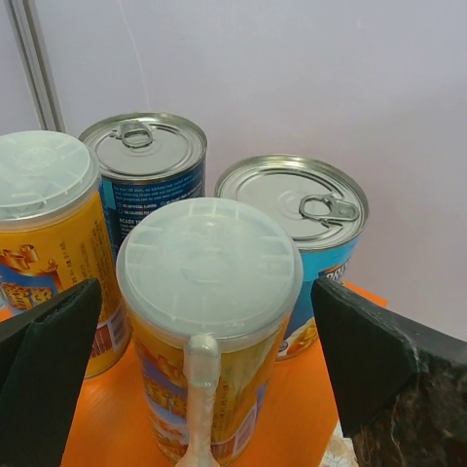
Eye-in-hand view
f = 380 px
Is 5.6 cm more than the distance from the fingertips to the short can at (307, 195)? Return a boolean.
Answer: false
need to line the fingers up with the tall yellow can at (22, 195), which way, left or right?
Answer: left
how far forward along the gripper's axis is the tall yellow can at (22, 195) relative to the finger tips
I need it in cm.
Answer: about 2.9 cm
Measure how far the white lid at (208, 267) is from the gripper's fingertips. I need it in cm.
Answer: about 2.6 cm
